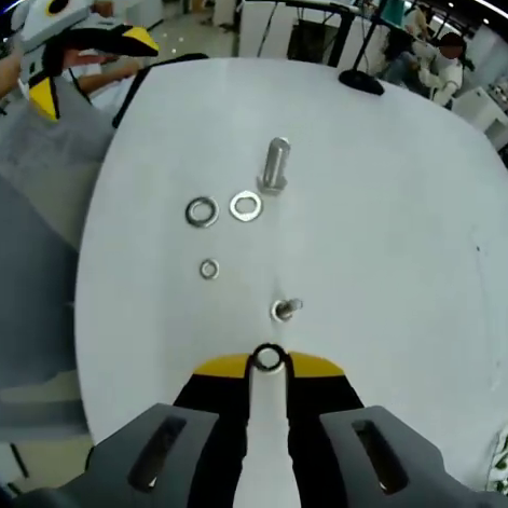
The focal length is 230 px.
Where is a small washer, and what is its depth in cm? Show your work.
Location: (243, 195)
Edge pixels: (230, 206), (261, 206)
Span in the image = 261 − 230 = 31 px
Real span ≈ 3.3 cm
Distance = focal length × real span ÷ span in the image = 230 × 3.3 ÷ 31 = 24.5 cm
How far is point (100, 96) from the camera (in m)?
0.483
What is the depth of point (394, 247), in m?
0.242
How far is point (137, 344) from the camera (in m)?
0.180
